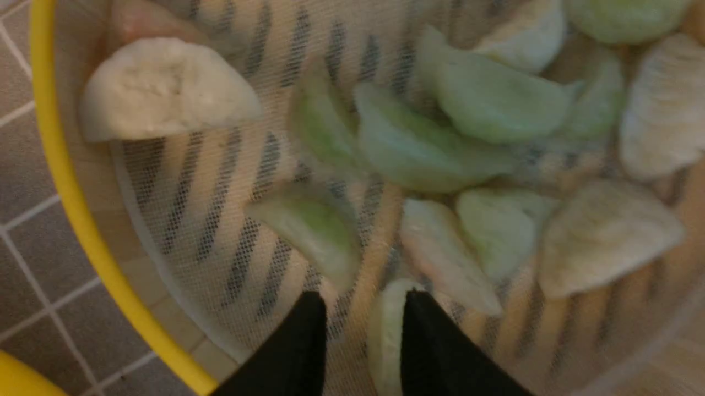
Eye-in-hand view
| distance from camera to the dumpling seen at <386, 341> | 0.168 metres. |
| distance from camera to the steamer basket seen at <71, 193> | 0.134 metres. |
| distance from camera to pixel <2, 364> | 0.149 metres. |
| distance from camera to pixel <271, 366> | 0.082 metres. |
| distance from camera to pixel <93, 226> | 0.136 metres. |
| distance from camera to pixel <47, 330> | 0.206 metres. |
